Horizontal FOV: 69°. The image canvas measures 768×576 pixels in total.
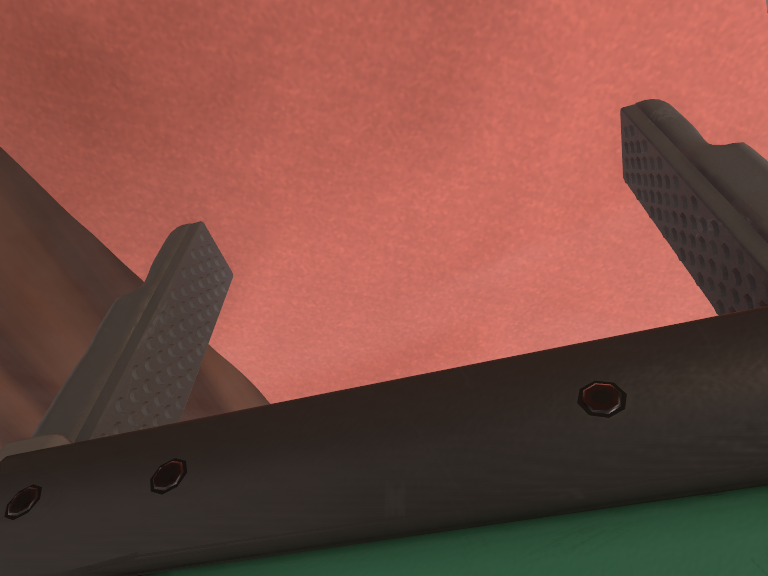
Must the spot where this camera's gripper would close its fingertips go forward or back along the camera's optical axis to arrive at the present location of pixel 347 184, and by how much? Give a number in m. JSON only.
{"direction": "forward", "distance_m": 0.056}

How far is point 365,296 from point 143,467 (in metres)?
0.172

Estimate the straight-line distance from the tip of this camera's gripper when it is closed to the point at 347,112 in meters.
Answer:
0.056

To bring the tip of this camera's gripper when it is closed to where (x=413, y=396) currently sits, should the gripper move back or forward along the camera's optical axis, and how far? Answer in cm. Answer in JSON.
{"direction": "back", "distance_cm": 8.5}

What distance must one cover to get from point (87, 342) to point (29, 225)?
0.063 metres

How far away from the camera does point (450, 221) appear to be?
21.6cm

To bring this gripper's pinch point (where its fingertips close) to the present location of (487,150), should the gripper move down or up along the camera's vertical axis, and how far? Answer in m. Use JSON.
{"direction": "up", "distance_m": 0.025}

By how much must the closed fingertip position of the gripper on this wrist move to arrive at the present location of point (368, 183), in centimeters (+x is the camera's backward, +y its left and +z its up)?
(-5.6, 1.2, 1.5)

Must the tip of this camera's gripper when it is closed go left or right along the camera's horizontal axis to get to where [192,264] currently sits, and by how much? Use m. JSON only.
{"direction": "left", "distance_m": 0.055}

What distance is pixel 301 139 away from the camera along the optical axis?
7.73 inches

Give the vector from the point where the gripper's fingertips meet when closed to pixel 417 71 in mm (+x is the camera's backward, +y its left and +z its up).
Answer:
(-31, -5, 46)

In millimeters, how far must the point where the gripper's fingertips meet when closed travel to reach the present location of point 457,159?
58

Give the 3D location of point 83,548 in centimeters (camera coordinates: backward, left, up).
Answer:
(-6.3, 3.4, -2.9)

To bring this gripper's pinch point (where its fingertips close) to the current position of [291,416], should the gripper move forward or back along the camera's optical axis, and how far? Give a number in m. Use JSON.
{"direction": "back", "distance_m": 0.082}

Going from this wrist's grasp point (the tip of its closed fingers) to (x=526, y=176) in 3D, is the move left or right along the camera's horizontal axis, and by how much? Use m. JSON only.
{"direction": "right", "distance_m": 0.046}

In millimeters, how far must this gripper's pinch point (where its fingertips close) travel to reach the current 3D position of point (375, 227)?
68

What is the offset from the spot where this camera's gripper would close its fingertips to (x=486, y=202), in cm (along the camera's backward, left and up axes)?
(-6.0, -3.2, 0.8)

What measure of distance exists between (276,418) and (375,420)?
0.52 inches

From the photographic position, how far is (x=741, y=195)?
9.5cm

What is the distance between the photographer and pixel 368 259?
0.746 feet
